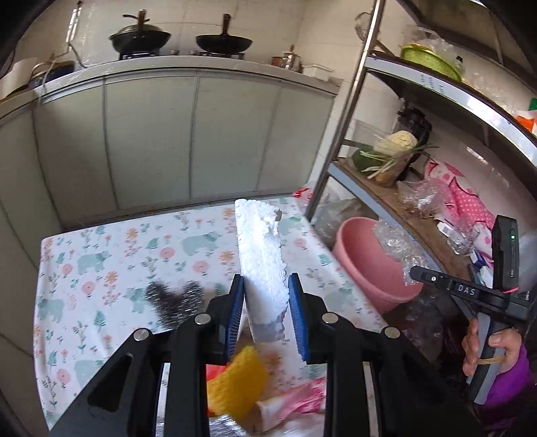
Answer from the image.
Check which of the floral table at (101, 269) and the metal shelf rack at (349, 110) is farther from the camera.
the metal shelf rack
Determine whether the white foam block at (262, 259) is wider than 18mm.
yes
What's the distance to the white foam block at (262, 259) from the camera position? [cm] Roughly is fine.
13cm
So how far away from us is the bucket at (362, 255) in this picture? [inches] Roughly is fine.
20in
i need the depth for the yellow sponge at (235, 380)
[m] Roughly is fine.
0.14m
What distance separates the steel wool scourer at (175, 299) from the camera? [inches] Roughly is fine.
8in
